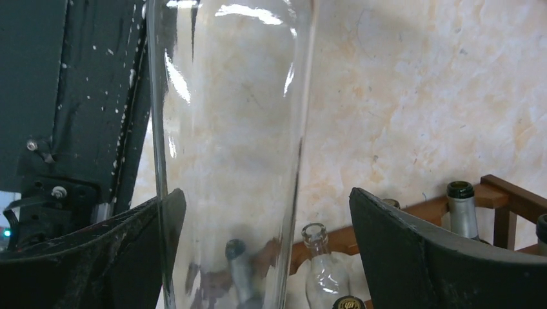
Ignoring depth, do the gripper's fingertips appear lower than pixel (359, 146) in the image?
yes
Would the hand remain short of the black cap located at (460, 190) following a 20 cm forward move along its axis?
no
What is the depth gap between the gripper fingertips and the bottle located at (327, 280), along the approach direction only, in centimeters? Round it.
approx. 3 cm
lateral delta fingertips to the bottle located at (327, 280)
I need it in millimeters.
72 mm right
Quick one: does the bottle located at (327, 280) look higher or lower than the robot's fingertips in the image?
lower
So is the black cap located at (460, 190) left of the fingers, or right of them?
right
